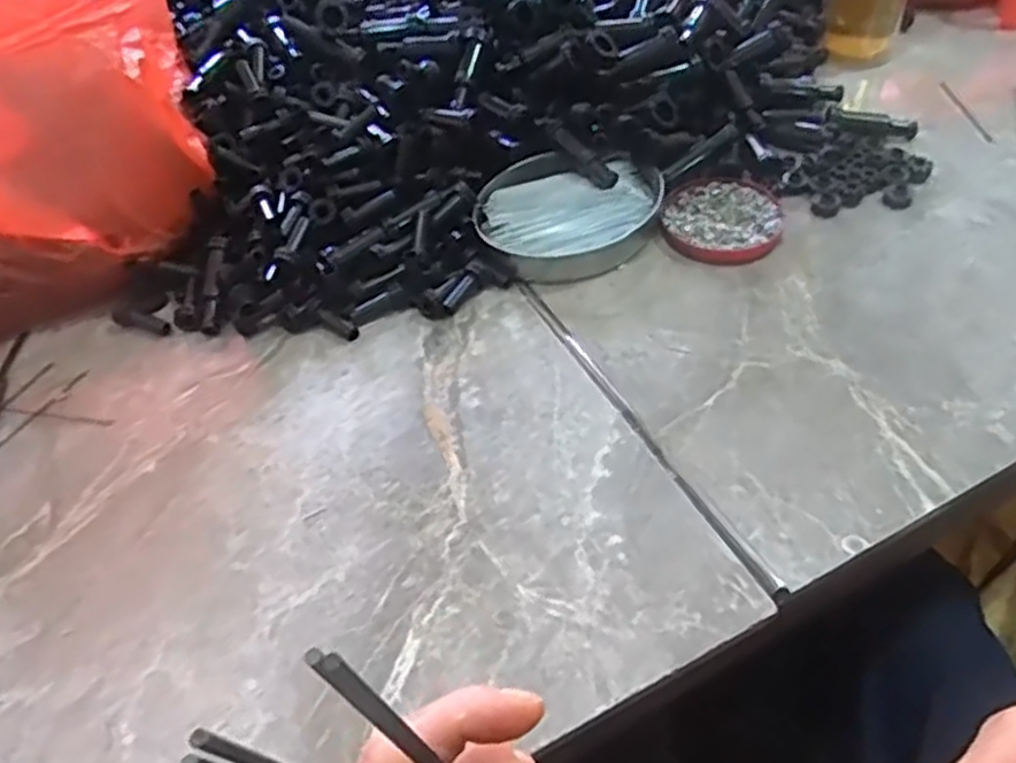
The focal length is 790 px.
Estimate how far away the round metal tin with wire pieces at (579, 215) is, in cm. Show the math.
Opposite edges: (472, 215), (658, 215)
Real span ≈ 13.1 cm
Apparent span = 658 - 472 = 186 px
Distance from the camera = focal length × real span / apparent span = 790 × 13.1 / 186 = 55.6 cm
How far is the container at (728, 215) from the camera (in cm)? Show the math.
Opposite edges: (659, 221), (783, 221)
Real span ≈ 8.7 cm
Apparent span = 783 - 659 = 124 px
Distance from the camera = focal length × real span / apparent span = 790 × 8.7 / 124 = 55.4 cm
